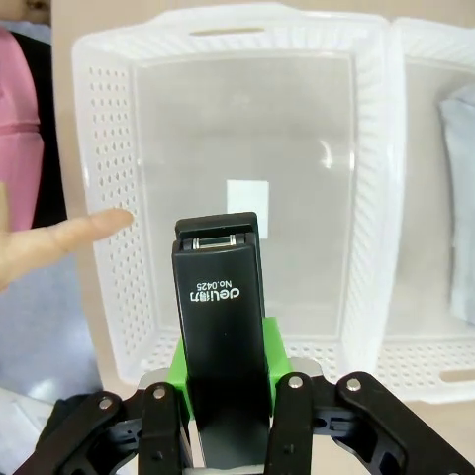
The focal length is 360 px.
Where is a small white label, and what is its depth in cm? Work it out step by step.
Position in the image: (246, 195)
Edges: (227, 209), (268, 209)
Size in the image = 268 − 227 = 41 px
Actual size ≈ 3.6 cm
Distance from the camera = focal length × actual size ÷ size in the image = 360 × 3.6 ÷ 41 = 31.6 cm
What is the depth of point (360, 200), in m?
0.266
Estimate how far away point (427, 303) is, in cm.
29.5
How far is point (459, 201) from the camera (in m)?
0.256
